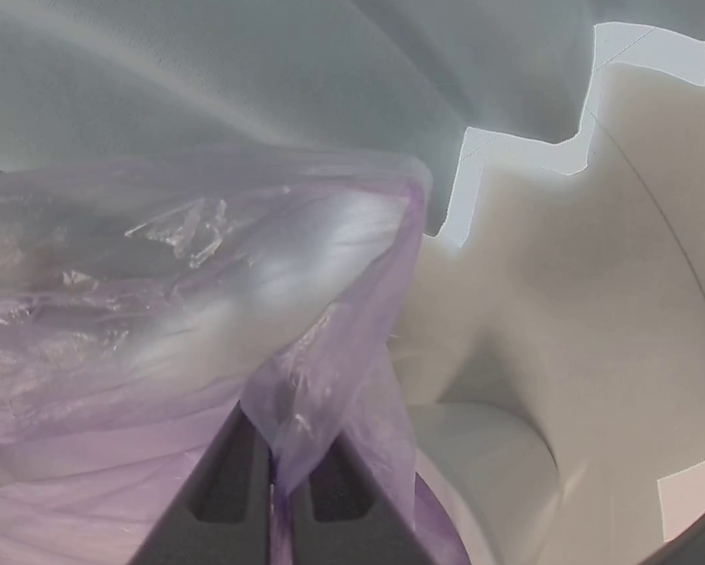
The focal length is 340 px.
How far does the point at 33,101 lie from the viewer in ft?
0.63

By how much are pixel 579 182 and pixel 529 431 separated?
25.1 cm

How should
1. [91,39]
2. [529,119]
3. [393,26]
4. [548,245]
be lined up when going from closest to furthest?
[91,39] < [393,26] < [529,119] < [548,245]

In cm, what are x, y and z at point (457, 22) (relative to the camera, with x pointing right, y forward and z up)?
(8.3, 19.9, 17.9)

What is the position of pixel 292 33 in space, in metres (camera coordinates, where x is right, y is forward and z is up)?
(-0.037, 0.200, 0.176)

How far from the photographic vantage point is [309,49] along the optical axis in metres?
0.21

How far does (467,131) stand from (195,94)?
1.072 ft

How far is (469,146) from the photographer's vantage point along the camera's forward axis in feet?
1.30

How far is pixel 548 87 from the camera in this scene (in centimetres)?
23.7

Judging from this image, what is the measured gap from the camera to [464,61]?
0.25 m

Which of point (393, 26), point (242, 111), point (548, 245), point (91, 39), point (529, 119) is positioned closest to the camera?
point (91, 39)

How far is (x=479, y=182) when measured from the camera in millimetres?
401

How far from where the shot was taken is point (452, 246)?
413 millimetres

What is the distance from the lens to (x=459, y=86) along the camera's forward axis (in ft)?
0.98

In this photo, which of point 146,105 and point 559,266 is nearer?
point 146,105

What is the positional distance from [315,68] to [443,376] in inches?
13.23

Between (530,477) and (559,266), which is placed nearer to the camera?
(530,477)

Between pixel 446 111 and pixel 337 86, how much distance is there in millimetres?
162

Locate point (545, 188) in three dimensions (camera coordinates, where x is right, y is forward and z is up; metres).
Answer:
(0.216, 0.350, 0.094)

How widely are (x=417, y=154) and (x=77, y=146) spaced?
1.112 feet

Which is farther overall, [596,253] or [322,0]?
[596,253]

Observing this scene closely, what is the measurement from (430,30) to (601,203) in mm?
240

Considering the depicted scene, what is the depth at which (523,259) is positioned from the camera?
358 mm
